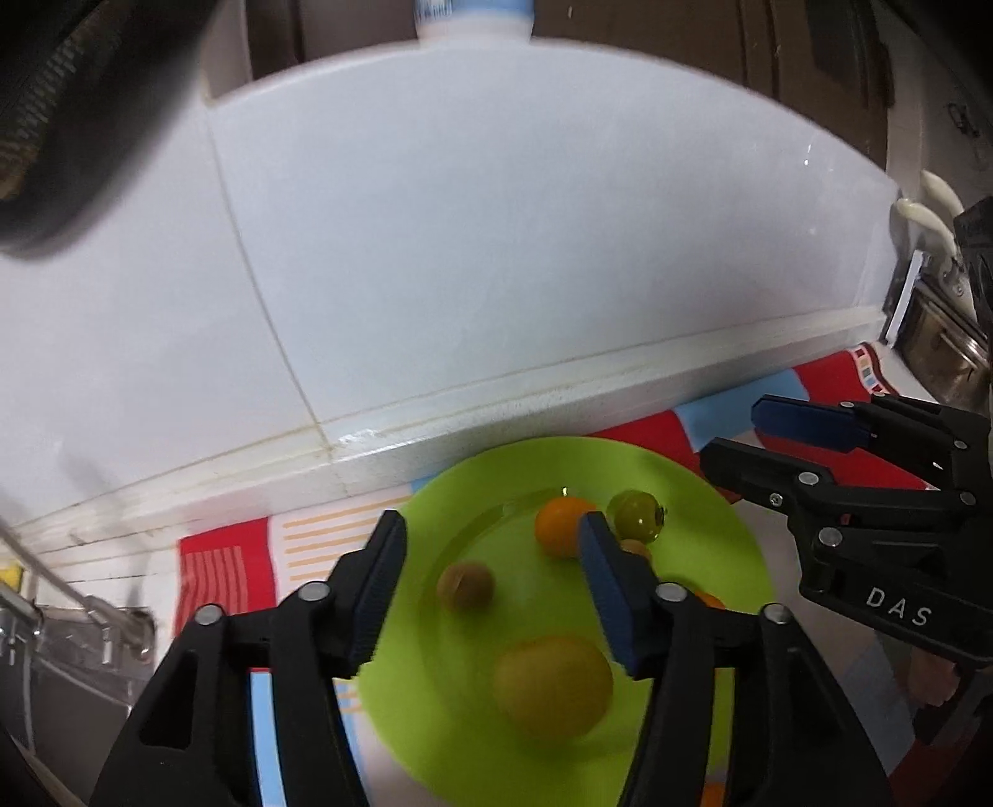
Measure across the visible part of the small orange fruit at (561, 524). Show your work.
Actual size ≈ 3.3 cm
Opposite edges: (549, 556), (572, 497)
Apparent size = √((572 - 549)² + (556 - 497)²) = 63 px
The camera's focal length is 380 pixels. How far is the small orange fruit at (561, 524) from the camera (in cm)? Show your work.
Depth = focal length × actual size / apparent size = 380 × 3.3 / 63 = 19.9 cm
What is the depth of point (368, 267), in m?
0.160
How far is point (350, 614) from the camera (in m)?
0.074
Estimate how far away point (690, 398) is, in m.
0.266
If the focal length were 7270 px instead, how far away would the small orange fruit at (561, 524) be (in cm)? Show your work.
Depth = focal length × actual size / apparent size = 7270 × 3.3 / 63 = 380.8 cm
